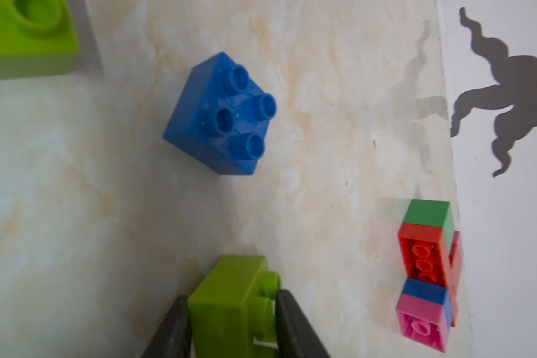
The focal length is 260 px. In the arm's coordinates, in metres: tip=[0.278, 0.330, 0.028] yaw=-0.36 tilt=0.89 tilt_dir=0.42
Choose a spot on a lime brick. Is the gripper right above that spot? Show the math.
Lime brick: at (232, 319)
Where the gripper would land: (234, 308)
Offset right in the image ≈ -0.011 m
Offset up in the image ≈ 0.002 m
Image right, in the arm's axes = (cos(yaw), sin(yaw)) = (cos(-0.36), sin(-0.36)) = (0.936, -0.352)
Image up, in the arm's axes = (-sin(yaw), cos(yaw)) = (0.352, 0.936)
Move = offset right * image right + offset up * image up = -0.011 * (0.936, -0.352) + 0.002 * (0.352, 0.936) = (-0.010, 0.006) m
Target = tip + move = (0.278, 0.330) + (-0.010, 0.006) = (0.268, 0.336) m
Length of the move = sqrt((-0.010)^2 + 0.006^2) = 0.012 m
Lined up (within 0.02 m)? 0.012 < 0.02, so yes
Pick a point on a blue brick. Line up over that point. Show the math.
Blue brick: at (221, 115)
Where the gripper would land: (234, 308)
Offset right in the image ≈ -0.012 m
Offset up in the image ≈ 0.063 m
Image right, in the arm's axes = (cos(yaw), sin(yaw)) = (cos(-0.36), sin(-0.36)) = (0.936, -0.352)
Image up, in the arm's axes = (-sin(yaw), cos(yaw)) = (0.352, 0.936)
Move = offset right * image right + offset up * image up = -0.012 * (0.936, -0.352) + 0.063 * (0.352, 0.936) = (0.011, 0.063) m
Target = tip + move = (0.278, 0.330) + (0.011, 0.063) = (0.289, 0.393) m
Length of the move = sqrt(0.011^2 + 0.063^2) = 0.064 m
Lined up to begin with (within 0.02 m)? 0.064 >= 0.02, so no
